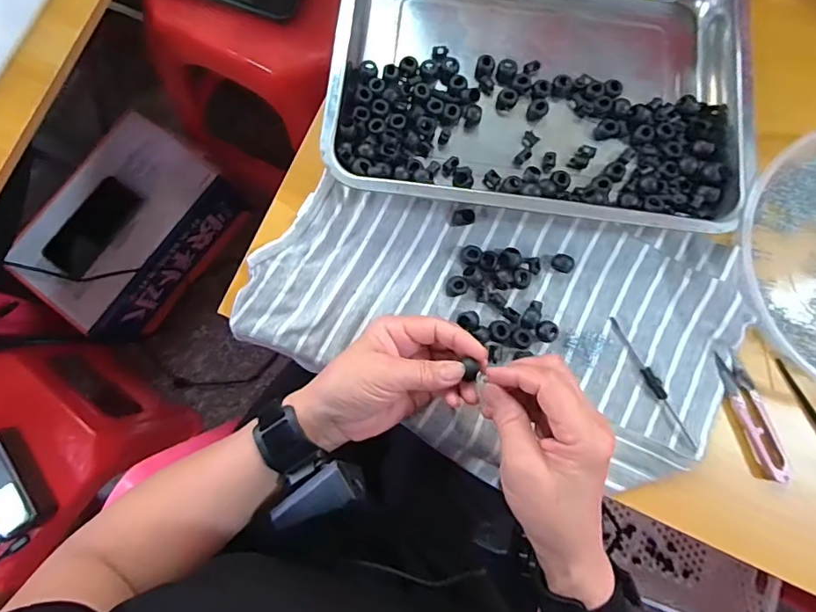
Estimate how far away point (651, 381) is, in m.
0.394
